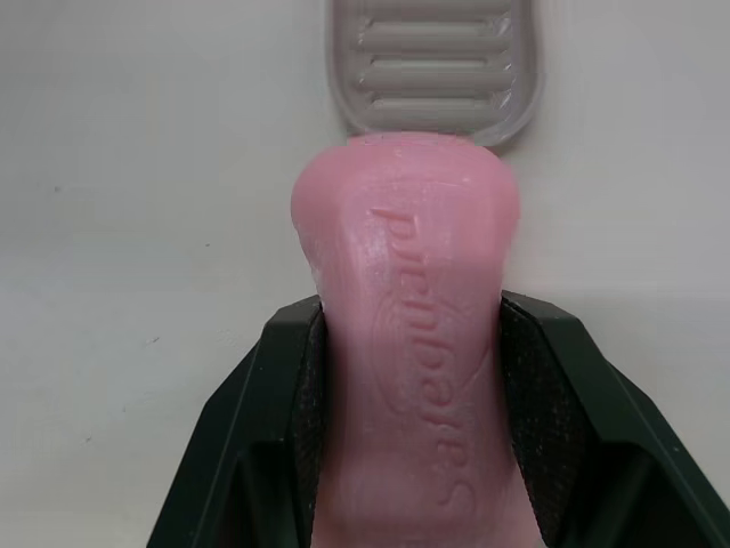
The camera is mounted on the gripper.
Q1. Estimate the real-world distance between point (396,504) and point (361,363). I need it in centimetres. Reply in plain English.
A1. I get 2.5 cm.

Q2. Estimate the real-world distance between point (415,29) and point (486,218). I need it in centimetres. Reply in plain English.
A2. I get 6.3 cm.

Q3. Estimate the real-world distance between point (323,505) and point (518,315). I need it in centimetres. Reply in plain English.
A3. I get 4.8 cm.

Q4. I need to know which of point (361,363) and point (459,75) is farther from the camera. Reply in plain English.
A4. Point (459,75) is further away.

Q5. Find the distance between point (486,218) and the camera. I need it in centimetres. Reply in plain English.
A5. It's roughly 8.6 cm from the lens.

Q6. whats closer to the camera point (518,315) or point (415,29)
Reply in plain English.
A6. Point (518,315) is the nearer one.

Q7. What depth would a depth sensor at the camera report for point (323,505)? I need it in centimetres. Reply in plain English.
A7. Around 7.9 cm.

